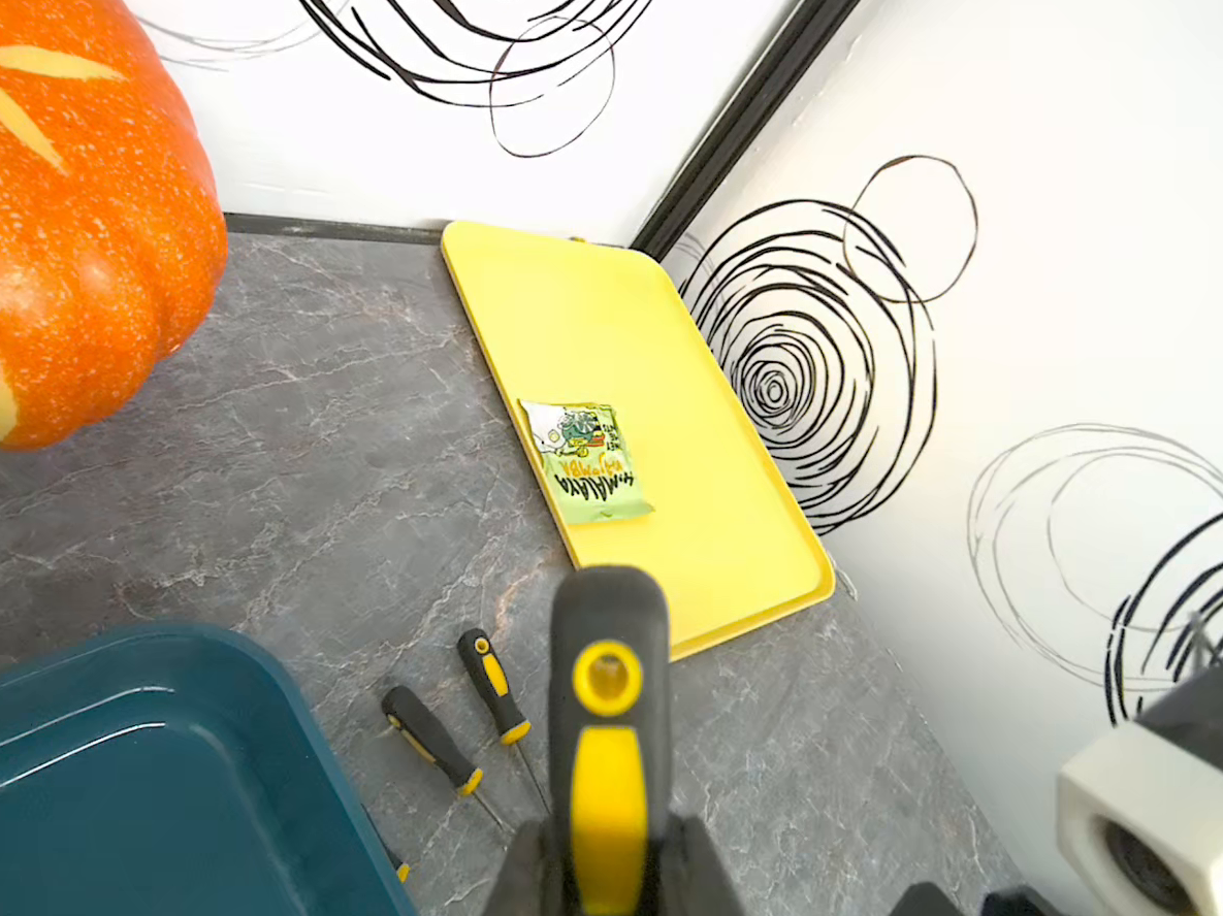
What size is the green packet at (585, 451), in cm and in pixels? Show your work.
Physical span ≈ 9.1 cm
Opposite edges: (568, 403), (609, 520)
Span in pixels = √((609 - 568)² + (520 - 403)²) = 124 px
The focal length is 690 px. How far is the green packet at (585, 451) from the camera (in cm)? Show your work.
Distance = focal length × physical span / span in pixels = 690 × 9.1 / 124 = 50.6 cm
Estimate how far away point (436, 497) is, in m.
0.442
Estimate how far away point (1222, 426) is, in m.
0.490
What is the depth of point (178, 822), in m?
0.280
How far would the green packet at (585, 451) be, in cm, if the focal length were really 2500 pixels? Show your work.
Distance = focal length × physical span / span in pixels = 2500 × 9.1 / 124 = 183.5 cm
